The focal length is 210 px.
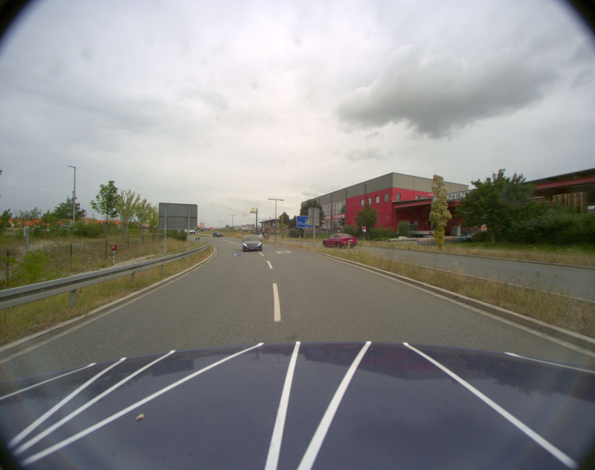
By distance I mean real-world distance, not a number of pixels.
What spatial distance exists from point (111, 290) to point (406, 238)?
33.0 meters

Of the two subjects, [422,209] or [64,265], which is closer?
[64,265]

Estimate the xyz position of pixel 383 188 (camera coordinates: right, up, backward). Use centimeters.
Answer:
(1577, 904, -3899)

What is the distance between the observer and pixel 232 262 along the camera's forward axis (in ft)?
44.2

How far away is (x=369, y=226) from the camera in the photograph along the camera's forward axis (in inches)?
1395

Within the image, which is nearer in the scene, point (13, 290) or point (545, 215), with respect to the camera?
point (13, 290)

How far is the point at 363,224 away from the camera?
116 ft

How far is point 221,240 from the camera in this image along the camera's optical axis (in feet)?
153

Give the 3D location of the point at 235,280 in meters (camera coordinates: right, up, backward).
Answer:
(-2.38, -1.64, -7.92)

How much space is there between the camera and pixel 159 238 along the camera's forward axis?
79.2ft

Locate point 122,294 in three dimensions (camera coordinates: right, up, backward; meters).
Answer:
(-5.13, -1.66, -6.09)

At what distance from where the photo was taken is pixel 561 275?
721 cm

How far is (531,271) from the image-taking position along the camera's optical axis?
788 cm

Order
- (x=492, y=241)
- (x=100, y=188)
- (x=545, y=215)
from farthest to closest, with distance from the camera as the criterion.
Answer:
1. (x=100, y=188)
2. (x=492, y=241)
3. (x=545, y=215)

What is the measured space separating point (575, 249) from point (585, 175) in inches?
484

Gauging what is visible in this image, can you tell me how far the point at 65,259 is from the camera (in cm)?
1198

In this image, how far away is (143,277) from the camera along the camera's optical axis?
300 inches

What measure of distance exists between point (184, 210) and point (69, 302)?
42.2 ft

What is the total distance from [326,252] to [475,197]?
45.7 feet

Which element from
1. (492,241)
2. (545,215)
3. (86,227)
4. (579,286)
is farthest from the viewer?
(86,227)

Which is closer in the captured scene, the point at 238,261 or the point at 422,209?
the point at 238,261

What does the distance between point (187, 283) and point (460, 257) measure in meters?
14.1

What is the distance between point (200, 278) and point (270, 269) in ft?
10.2
